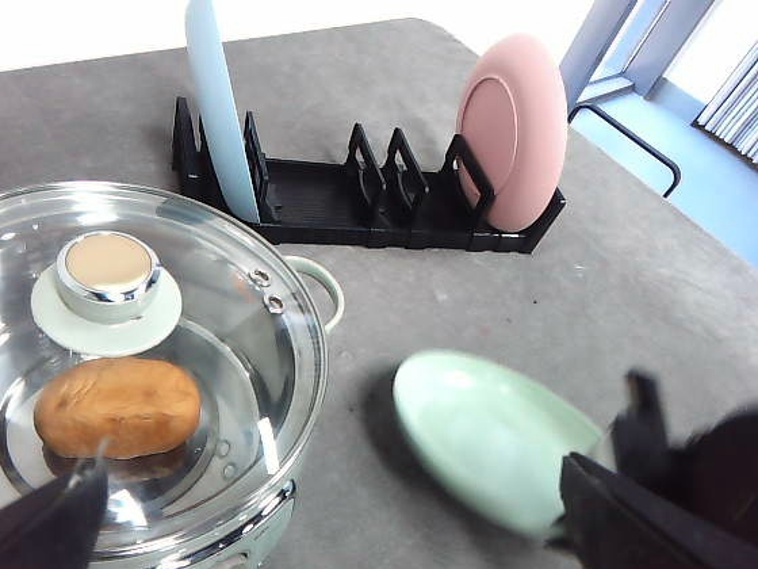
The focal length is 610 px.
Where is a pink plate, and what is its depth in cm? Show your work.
Position in the image: (512, 125)
Opposite edges: (511, 35), (511, 230)
Span in the image = 230 - 35 = 195 px
Real span: about 19.4 cm
Depth = focal length * real span / span in the image = 610 * 19.4 / 195 = 60.7 cm
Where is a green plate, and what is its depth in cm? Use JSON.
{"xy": [485, 427], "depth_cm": 54.6}
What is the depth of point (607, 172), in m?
0.924
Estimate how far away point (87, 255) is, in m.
0.297
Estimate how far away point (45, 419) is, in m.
0.356
